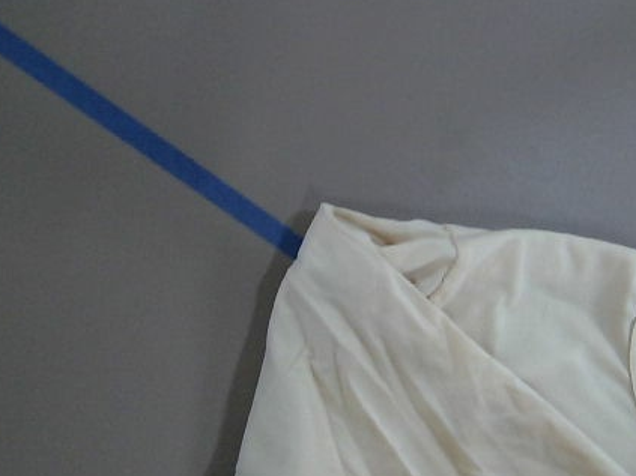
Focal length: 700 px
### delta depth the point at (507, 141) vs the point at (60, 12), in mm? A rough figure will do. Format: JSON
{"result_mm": 57}

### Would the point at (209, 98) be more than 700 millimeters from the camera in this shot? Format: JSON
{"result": false}

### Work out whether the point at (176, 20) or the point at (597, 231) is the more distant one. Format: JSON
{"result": "point at (597, 231)"}

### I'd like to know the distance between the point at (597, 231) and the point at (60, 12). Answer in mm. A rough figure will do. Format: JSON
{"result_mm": 267}

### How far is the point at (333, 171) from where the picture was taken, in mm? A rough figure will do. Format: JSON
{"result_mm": 308}

